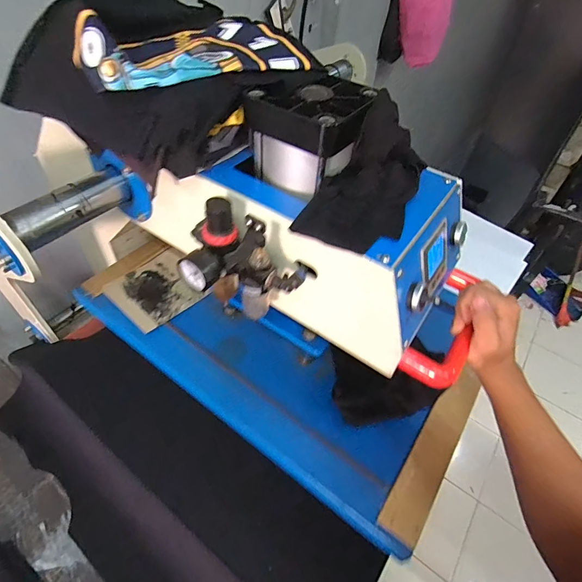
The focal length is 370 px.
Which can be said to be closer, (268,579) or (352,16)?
(268,579)

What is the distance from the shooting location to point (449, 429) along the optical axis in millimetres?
507

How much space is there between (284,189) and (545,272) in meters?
2.521

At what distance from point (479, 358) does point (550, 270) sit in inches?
93.36

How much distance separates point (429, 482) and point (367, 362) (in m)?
0.188

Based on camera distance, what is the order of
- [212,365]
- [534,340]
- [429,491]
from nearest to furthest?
1. [429,491]
2. [212,365]
3. [534,340]

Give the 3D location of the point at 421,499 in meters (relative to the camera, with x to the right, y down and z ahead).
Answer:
(0.160, 0.255, 0.449)

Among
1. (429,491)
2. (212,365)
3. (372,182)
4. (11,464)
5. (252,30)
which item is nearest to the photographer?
(372,182)

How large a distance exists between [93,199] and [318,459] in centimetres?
43.8

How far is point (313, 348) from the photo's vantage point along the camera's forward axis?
49.5cm

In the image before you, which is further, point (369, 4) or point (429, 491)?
point (369, 4)

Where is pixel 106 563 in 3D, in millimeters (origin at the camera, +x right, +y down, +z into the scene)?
(-261, 386, 518)

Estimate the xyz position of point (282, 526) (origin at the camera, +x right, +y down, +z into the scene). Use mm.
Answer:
(-12, 340, 528)

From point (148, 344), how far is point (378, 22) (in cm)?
162.2

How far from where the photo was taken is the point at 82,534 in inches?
21.32

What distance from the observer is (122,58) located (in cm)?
34.4

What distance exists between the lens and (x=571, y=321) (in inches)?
85.72

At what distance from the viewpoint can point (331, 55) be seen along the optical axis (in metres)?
0.860

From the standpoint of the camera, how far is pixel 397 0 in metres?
1.492

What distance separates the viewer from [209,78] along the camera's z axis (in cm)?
35.3

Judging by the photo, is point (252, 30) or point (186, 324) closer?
point (252, 30)

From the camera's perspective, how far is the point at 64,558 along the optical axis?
20.61 inches

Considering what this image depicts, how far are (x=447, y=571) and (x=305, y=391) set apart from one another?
123.4 cm
